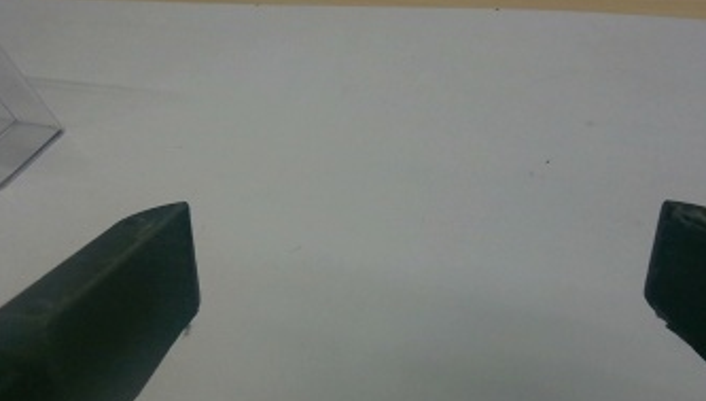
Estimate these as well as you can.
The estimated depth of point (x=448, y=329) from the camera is 18 cm.
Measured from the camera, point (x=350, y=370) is 18 cm away.
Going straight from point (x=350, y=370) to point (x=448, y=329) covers 4 cm.
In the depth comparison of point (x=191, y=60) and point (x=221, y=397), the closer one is point (x=221, y=397).
